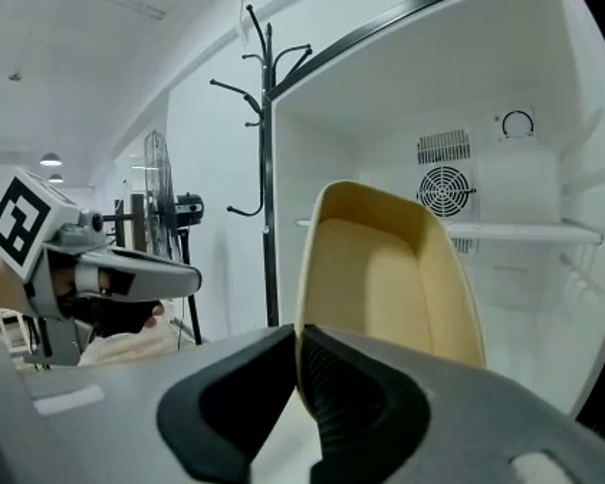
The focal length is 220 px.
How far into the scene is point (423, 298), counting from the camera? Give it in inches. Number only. 6.5
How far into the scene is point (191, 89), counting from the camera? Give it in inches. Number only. 48.2
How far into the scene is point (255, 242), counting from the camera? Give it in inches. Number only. 40.1
